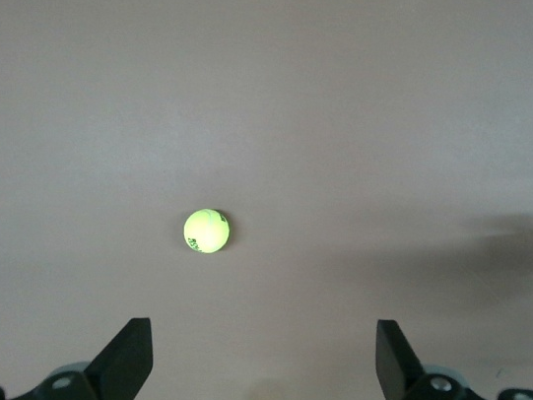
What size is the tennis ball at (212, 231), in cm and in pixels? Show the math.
Real size: about 6.6 cm
Edges: (184, 231), (229, 231)
Size in the image = 229 - 184 = 45 px
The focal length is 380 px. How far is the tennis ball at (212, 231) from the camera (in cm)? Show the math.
Depth = focal length * real size / size in the image = 380 * 6.6 / 45 = 55.7 cm
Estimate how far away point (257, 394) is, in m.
0.645
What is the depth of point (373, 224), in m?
0.625
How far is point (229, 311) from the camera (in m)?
0.635
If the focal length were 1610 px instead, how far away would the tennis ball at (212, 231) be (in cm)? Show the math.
Depth = focal length * real size / size in the image = 1610 * 6.6 / 45 = 236.1 cm
